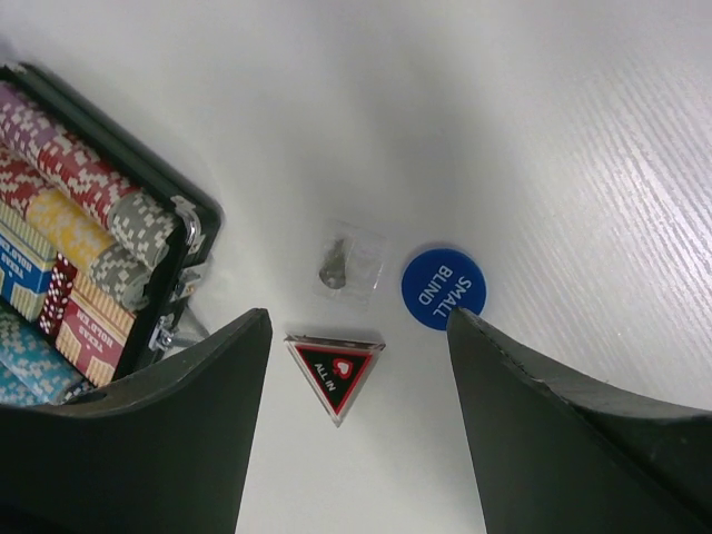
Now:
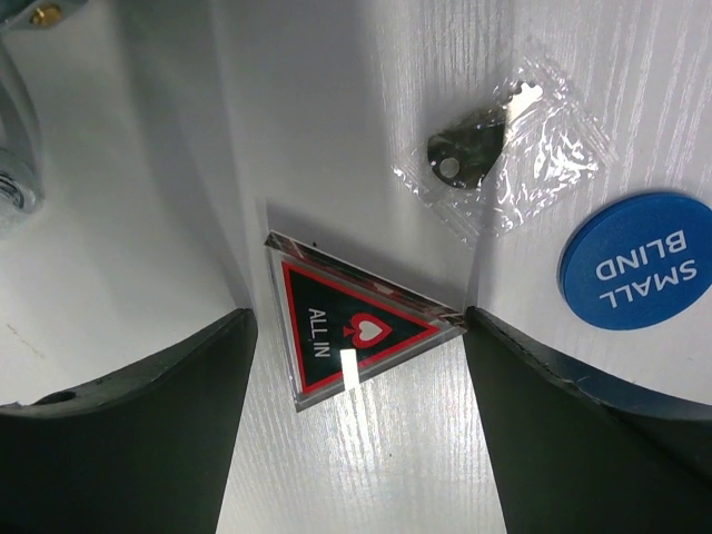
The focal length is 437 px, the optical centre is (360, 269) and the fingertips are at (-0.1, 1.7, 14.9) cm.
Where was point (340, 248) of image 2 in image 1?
[317, 332]
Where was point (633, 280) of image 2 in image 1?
[442, 299]
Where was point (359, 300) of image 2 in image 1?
[334, 353]
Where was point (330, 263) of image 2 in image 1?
[320, 340]
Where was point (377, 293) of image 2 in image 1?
[346, 347]
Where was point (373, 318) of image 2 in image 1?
[341, 360]
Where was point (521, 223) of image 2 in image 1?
[374, 291]
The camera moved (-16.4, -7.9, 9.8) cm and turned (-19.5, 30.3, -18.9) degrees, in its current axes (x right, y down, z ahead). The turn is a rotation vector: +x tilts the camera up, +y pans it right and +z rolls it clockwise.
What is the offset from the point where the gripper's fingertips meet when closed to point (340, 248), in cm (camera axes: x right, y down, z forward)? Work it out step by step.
Match in image 1: (317, 332)
Lens distortion: small
Without the rotation = (317, 332) rotated by (19.5, -30.3, 18.9) degrees = (46, 109)
Shift in x = 46 - 340 = -294 px
Pixels from centre = 46 - 360 = -314 px
Depth = (focal length * move right - pixels from centre * move ahead) / shift = (437 * (-16.4) - (-314) * 9.8) / (-294) = (-7166.8 - (-3077.2)) / (-294) = -4089.6 / (-294) = 13.9 cm
Right of the camera = (x - centre x) * depth / focal length = (340 - 360) * 13.9 / 437 = -0.6 cm
Down from the camera = (y - centre y) * depth / focal length = (248 - 269) * 13.9 / 437 = -0.7 cm
From the fingertips = (right, down, depth) - fingertips = (-0.6, -0.7, 13.9) - (-0.1, 1.7, 14.9) = (-0.5, -2.4, -1.0) cm
Between the fingers? no
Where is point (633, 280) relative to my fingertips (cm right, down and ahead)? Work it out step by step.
Match in image 1: (442, 299)
Lens distortion: small
Without the rotation = (442, 299) rotated by (19.5, -30.3, 18.9) degrees = (216, 130)
Shift in x = 216 - 633 = -417 px
Pixels from centre = 216 - 360 = -144 px
Depth = (focal length * move right - pixels from centre * move ahead) / shift = (437 * (-16.4) - (-144) * 9.8) / (-417) = (-7166.8 - (-1411.2)) / (-417) = -5755.6 / (-417) = 13.8 cm
Right of the camera = (x - centre x) * depth / focal length = (633 - 360) * 13.8 / 437 = 8.6 cm
Down from the camera = (y - centre y) * depth / focal length = (280 - 269) * 13.8 / 437 = 0.3 cm
From the fingertips = (right, down, depth) - fingertips = (8.6, 0.3, 13.8) - (-0.1, 1.7, 14.9) = (8.7, -1.4, -1.1) cm
Between the fingers? no
